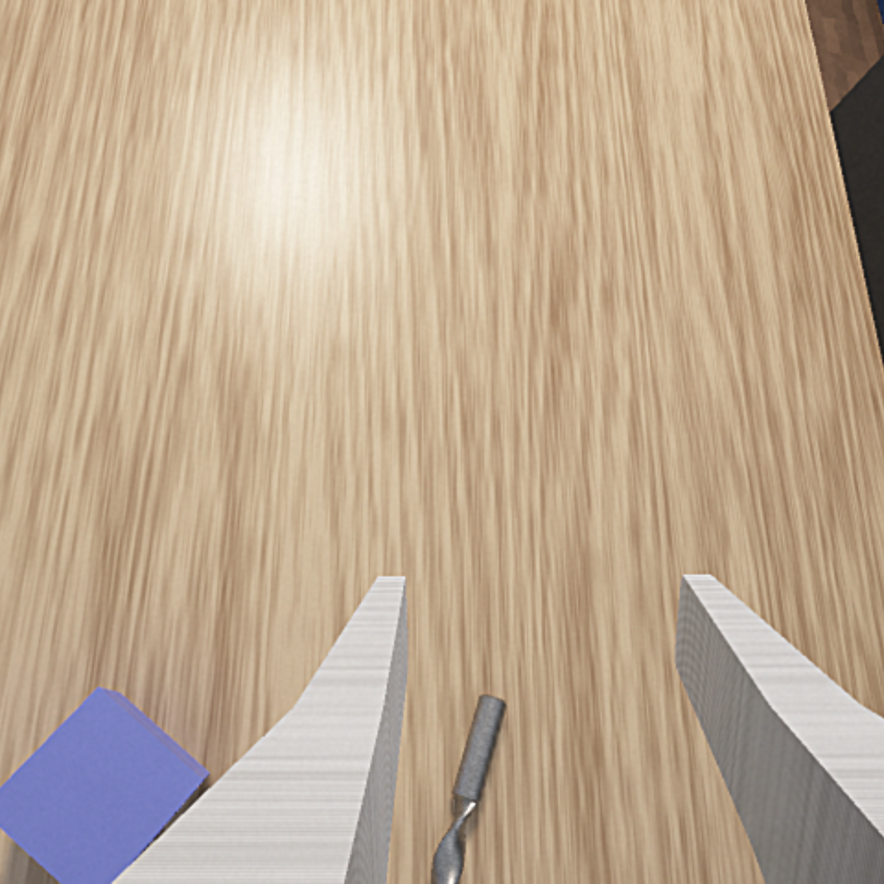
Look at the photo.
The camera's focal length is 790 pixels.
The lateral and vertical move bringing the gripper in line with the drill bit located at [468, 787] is 0 inches left and 6 inches down.
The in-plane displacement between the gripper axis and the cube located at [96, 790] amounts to 5 inches left and 5 inches down.
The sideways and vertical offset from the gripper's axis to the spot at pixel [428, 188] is 1 inch left and 3 inches up.
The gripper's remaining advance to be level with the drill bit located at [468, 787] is 6 inches.
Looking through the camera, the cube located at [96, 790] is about 10 inches away.
